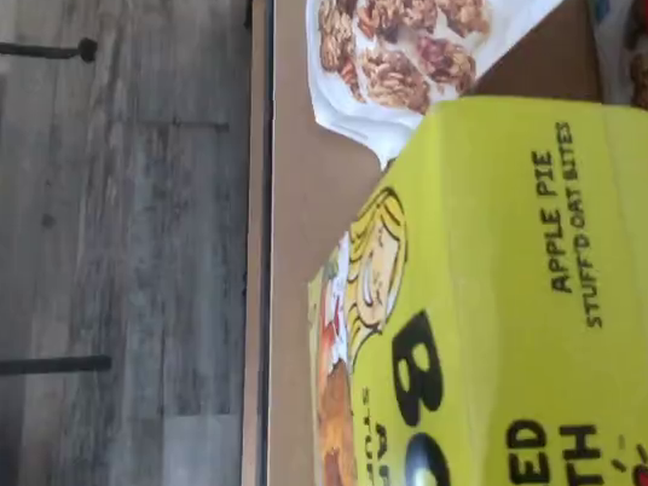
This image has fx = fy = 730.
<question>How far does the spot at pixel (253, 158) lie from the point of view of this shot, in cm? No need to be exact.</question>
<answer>The camera is 101 cm from the spot at pixel (253, 158).</answer>
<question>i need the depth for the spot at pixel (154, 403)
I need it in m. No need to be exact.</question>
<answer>About 0.96 m from the camera.</answer>
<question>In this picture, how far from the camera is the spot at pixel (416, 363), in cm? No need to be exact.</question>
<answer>I'd say 14 cm.</answer>
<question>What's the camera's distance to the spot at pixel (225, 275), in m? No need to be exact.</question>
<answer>Depth: 1.03 m.</answer>
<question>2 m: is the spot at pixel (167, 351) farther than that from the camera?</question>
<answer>no</answer>
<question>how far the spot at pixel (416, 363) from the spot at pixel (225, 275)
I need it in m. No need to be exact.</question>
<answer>It's about 0.90 m.</answer>
